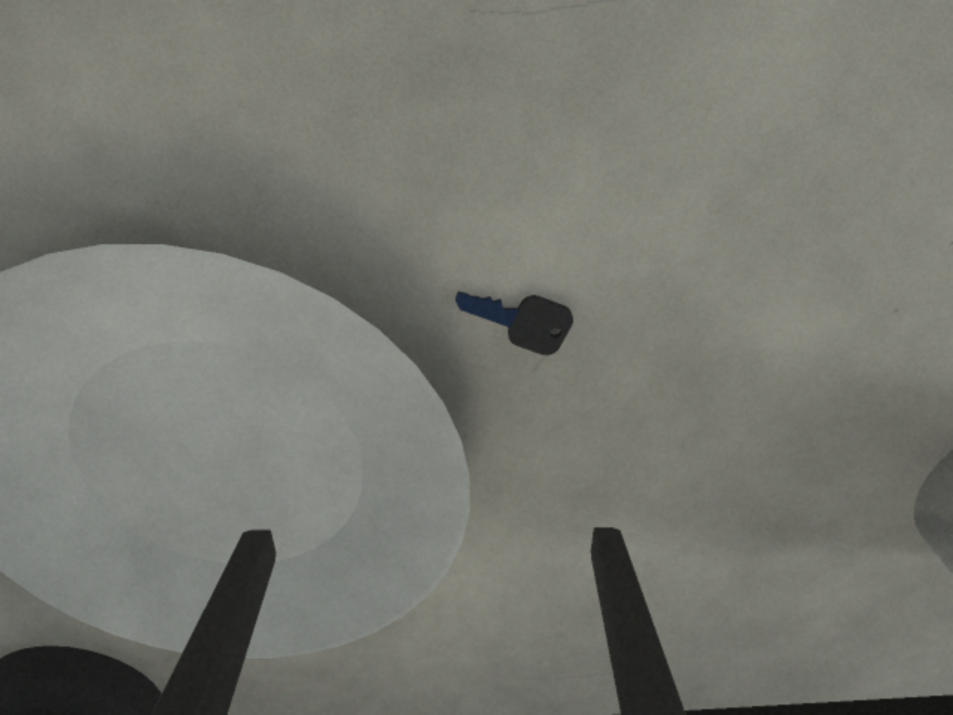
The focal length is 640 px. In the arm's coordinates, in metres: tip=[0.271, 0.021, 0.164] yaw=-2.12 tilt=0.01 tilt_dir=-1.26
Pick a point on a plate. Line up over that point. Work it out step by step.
Plate: pixel (215, 446)
Spot straight below the gripper: (444, 346)
Offset right in the image ≈ -0.090 m
Offset up in the image ≈ -0.040 m
Image right, in the arm's axes = (cos(yaw), sin(yaw)) = (cos(-2.12), sin(-2.12)) = (-0.522, -0.853)
Image up, in the arm's axes = (-sin(yaw), cos(yaw)) = (0.853, -0.522)
Move = offset right × image right + offset up × image up = -0.090 × (-0.522, -0.853) + (-0.040) × (0.853, -0.522) = (0.013, 0.098) m
New position = tip + move = (0.271, 0.021) + (0.013, 0.098) = (0.284, 0.119) m
Length of the move = √(0.013² + 0.098²) = 0.099 m
Already lined up (within 0.02 m)? 0.099 ≥ 0.02, so no
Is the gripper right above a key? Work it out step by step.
Key: pixel (524, 321)
Spot straight below the gripper: (444, 346)
Offset right in the image ≈ 0.028 m
Offset up in the image ≈ 0.012 m
Image right, in the arm's axes = (cos(yaw), sin(yaw)) = (cos(-2.12), sin(-2.12)) = (-0.522, -0.853)
Image up, in the arm's axes = (-sin(yaw), cos(yaw)) = (0.853, -0.522)
Move = offset right × image right + offset up × image up = 0.028 × (-0.522, -0.853) + 0.012 × (0.853, -0.522) = (-0.004, -0.030) m
New position = tip + move = (0.271, 0.021) + (-0.004, -0.030) = (0.267, -0.009) m
Length of the move = √((-0.004)² + (-0.030)²) = 0.030 m
Lined up (within 0.02 m)? 0.030 ≥ 0.02, so no
